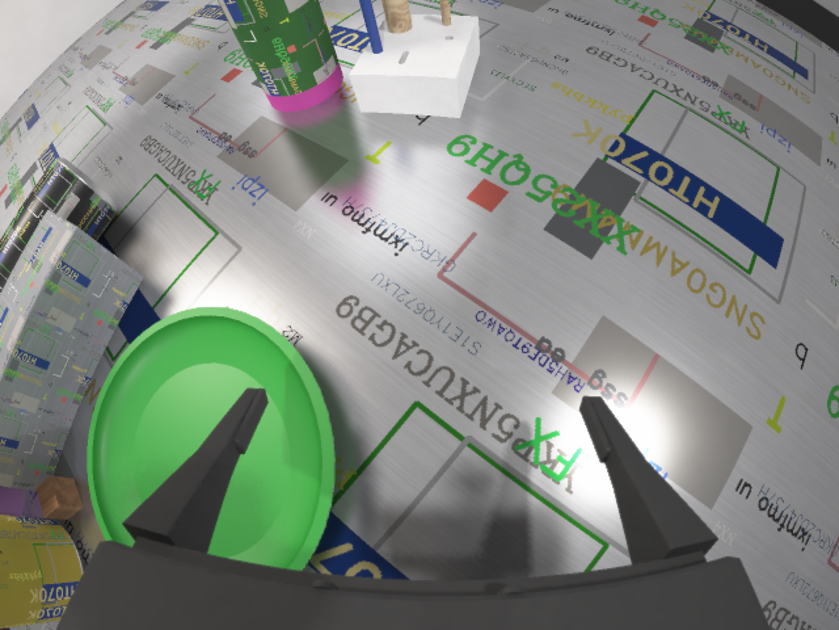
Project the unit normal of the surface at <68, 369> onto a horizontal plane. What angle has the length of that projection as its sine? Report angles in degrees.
90

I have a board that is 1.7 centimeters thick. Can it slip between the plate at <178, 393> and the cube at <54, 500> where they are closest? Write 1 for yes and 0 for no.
1

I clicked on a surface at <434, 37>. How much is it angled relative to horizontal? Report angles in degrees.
0

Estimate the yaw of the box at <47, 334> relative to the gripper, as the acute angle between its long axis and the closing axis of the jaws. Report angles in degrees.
67

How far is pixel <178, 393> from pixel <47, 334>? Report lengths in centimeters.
8.8

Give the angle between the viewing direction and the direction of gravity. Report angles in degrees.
23

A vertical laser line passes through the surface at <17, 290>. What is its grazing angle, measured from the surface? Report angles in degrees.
90

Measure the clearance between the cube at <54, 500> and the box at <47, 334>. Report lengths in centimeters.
1.1

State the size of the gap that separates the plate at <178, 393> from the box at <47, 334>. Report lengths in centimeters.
3.3

